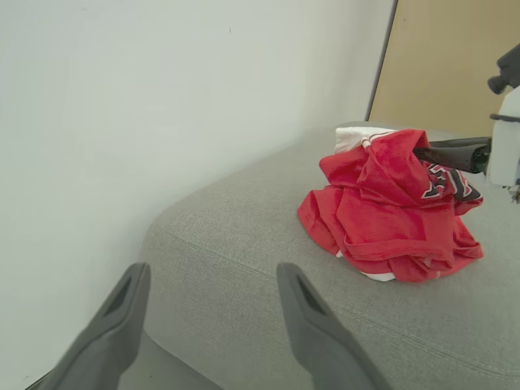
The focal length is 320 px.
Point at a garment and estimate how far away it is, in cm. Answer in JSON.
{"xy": [379, 218], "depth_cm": 34.5}
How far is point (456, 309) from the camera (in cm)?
32.3
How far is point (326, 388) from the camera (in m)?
0.074
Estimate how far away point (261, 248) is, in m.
0.418
